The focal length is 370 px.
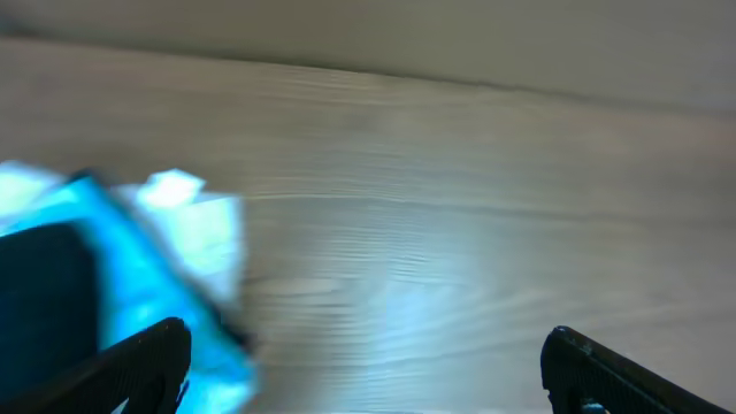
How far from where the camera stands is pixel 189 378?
25.5 centimetres

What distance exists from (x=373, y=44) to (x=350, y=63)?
0.05 m

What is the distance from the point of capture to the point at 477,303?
396 millimetres

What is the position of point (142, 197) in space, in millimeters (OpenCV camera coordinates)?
(-214, -10, 349)

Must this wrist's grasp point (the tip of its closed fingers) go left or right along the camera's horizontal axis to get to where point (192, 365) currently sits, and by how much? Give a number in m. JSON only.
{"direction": "left", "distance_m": 0.123}

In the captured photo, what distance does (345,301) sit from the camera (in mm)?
378

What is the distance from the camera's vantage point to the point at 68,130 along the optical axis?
0.39m

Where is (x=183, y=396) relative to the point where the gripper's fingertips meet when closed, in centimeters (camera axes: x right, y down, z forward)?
(-12.5, 9.4, 15.5)

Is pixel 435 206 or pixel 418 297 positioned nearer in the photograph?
pixel 418 297

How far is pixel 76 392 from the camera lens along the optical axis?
0.06m

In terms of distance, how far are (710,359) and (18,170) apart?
0.76 metres

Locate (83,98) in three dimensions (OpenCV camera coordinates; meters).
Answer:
(-0.316, -0.122, 0.408)

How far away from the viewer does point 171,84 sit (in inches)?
16.80

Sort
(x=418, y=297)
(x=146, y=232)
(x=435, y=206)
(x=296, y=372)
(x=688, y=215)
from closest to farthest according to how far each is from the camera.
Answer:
(x=146, y=232) → (x=296, y=372) → (x=418, y=297) → (x=435, y=206) → (x=688, y=215)

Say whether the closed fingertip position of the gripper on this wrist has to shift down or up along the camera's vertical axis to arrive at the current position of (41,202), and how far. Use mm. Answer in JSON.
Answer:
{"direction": "up", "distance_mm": 38}

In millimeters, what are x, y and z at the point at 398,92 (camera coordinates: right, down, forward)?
(36, -143, 463)

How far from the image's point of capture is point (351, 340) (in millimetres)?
368

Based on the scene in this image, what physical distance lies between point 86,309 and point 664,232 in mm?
594

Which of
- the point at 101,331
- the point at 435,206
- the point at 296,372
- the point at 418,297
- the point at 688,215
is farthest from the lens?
the point at 688,215

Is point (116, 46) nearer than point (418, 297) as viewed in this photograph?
No

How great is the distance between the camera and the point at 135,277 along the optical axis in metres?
0.28

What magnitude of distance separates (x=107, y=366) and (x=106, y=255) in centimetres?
26.1

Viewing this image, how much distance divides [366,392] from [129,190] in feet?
1.01

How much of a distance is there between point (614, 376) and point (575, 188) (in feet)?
1.45

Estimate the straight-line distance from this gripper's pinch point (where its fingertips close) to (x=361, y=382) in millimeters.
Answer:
294

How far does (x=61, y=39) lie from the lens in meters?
0.43
